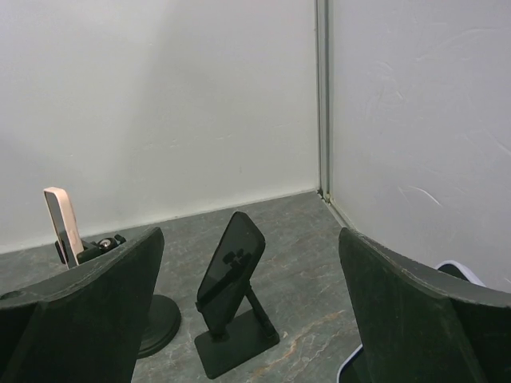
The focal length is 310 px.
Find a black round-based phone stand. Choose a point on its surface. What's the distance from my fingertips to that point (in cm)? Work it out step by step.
Where the fingertips would meet: pixel (250, 236), depth ≈ 14.9 cm
Black round-based phone stand: pixel (164, 317), depth ≈ 49.9 cm
Forward = object depth - fingertip depth = 49.9 - 14.9 = 35.0 cm
Right of the fingertips ≈ -14.3 cm
Down from the fingertips ≈ 18.0 cm
Total distance = √(forward² + right² + down²) = √(35.0² + (-14.3)² + 18.0²) = 41.9 cm
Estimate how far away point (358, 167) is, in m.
0.645
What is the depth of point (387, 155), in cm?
52.8
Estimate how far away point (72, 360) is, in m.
0.075
